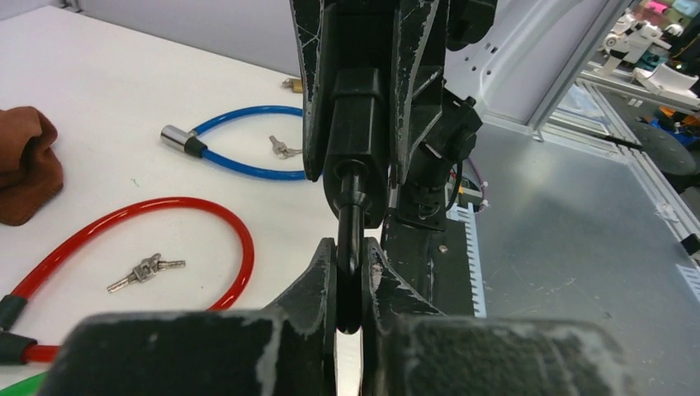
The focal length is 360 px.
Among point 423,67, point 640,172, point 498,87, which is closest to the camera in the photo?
point 423,67

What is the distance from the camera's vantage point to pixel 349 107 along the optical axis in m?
0.14

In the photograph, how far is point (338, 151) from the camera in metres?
0.13

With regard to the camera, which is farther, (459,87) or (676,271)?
(676,271)

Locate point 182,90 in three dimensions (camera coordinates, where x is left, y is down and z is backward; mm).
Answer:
(283, -179, -581)

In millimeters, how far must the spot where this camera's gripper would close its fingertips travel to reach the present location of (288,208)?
318

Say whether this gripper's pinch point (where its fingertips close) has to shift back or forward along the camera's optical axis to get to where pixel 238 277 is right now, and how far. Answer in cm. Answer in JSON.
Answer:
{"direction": "forward", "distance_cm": 21.2}

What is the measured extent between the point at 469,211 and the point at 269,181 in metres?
0.29

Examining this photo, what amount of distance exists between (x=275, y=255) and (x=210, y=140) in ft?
0.71

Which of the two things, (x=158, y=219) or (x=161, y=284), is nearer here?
(x=161, y=284)

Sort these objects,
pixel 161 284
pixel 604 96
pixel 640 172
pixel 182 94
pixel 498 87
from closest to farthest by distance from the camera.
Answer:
pixel 161 284 → pixel 498 87 → pixel 182 94 → pixel 640 172 → pixel 604 96

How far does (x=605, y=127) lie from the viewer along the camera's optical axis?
2.859ft

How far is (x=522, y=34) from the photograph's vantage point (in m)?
0.41

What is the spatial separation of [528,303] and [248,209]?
0.36m

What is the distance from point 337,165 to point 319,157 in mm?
16

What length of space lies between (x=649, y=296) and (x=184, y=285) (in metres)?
0.59

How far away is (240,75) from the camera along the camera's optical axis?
0.65 metres

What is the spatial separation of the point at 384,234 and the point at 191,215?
234mm

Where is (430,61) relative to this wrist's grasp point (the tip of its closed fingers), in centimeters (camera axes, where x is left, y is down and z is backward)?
(-4.0, -8.8, -2.9)

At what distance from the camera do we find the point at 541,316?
422mm

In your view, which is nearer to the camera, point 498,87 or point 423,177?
point 498,87

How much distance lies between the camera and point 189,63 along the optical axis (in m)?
0.65

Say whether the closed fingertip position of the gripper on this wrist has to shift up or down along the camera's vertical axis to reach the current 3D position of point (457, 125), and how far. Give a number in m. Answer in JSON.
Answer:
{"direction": "up", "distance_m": 0.108}

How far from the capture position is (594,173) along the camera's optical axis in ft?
2.29

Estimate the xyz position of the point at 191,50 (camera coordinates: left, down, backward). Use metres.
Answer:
(0.315, -0.285, -0.678)

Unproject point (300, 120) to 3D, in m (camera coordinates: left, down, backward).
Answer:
(0.092, -0.133, -0.599)

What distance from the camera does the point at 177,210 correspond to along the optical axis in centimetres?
41.3
